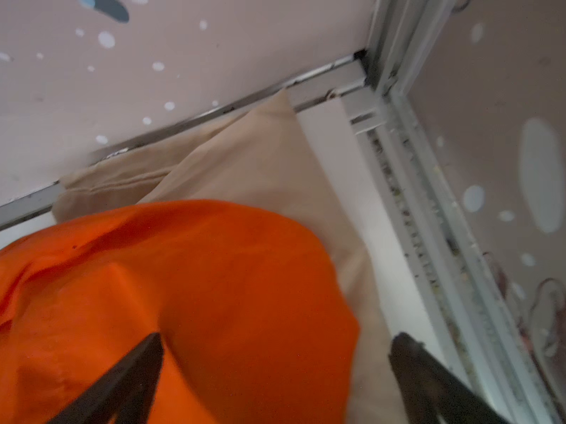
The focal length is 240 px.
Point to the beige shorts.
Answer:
(262, 161)

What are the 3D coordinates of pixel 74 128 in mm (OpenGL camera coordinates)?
(-193, 73, -216)

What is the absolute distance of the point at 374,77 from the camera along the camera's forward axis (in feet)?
0.733

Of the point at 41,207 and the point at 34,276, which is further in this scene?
the point at 41,207

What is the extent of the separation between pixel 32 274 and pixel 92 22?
14.9 centimetres

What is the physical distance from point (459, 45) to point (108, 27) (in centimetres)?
24.4

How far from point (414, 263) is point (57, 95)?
30.6 centimetres

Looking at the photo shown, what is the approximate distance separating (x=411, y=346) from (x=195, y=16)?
8.43 inches

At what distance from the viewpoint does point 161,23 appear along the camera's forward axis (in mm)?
160

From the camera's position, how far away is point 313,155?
0.185 metres

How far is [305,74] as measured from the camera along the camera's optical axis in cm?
23.5

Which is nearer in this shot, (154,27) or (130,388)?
(130,388)

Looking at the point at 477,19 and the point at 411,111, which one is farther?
the point at 411,111

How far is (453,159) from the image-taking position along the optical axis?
216mm

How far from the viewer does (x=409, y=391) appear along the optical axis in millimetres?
84

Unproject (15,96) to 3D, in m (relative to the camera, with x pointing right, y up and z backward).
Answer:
(-0.203, 0.082, -0.175)

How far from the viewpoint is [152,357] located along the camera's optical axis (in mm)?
87

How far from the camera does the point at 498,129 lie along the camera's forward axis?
16.5 cm
